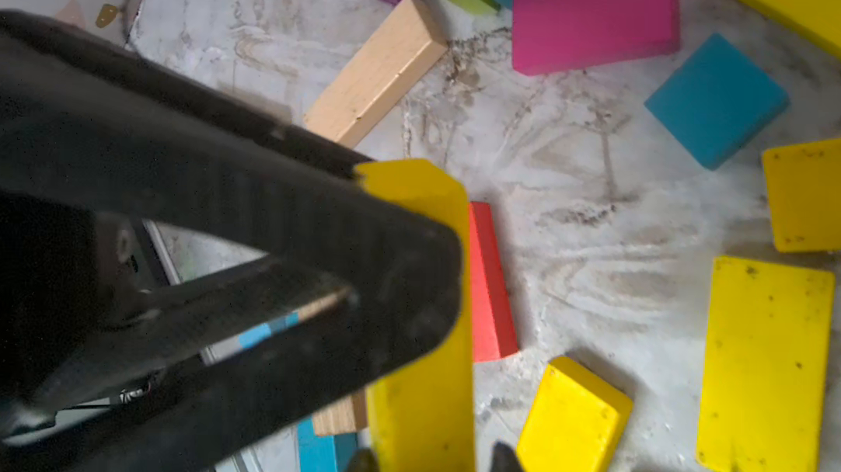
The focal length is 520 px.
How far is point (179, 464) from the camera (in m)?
0.061
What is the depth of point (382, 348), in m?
0.068
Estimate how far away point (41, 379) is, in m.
0.095
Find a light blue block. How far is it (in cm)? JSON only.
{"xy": [717, 100], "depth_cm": 16.3}
